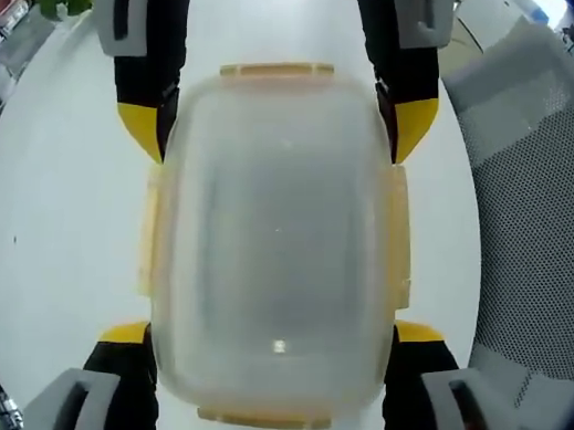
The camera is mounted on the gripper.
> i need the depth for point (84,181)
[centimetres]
About 17.9 centimetres from the camera.
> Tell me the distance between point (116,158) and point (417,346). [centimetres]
About 26.9 centimetres, straight-line.
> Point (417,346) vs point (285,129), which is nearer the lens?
Going with point (417,346).
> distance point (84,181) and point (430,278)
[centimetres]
It comes to 33.9 centimetres.
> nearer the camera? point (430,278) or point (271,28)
The nearer one is point (430,278).
